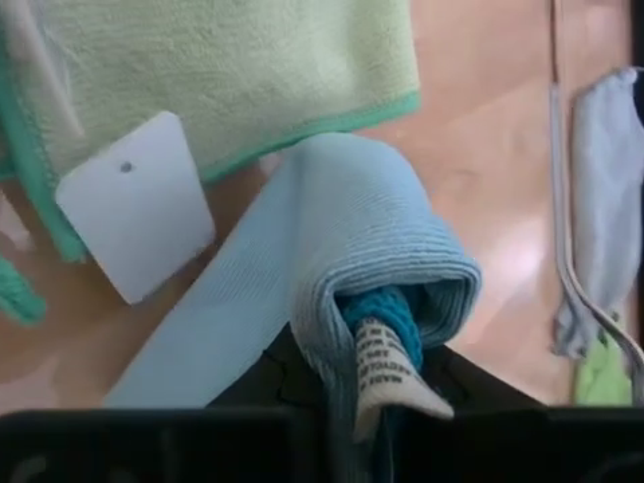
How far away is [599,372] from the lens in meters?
0.46

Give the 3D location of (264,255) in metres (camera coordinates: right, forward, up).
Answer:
(-0.014, 0.106, -0.003)

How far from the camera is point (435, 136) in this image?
0.24m

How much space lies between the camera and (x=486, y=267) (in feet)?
0.96

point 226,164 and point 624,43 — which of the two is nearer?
point 226,164

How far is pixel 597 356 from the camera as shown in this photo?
453 millimetres

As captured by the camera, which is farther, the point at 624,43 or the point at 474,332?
the point at 624,43

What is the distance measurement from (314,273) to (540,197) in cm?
32.0

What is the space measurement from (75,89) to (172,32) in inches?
1.18

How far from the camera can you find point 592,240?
39.9 centimetres

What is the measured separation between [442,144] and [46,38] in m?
0.20

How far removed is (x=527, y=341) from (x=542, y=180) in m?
0.13

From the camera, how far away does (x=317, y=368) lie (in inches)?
2.78

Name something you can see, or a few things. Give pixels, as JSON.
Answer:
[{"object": "white tag", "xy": [137, 205]}]

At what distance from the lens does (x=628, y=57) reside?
0.48 meters

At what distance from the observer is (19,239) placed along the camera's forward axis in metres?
0.11

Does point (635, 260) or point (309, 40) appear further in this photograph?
point (635, 260)

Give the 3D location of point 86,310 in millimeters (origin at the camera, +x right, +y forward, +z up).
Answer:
(-68, 122, -20)
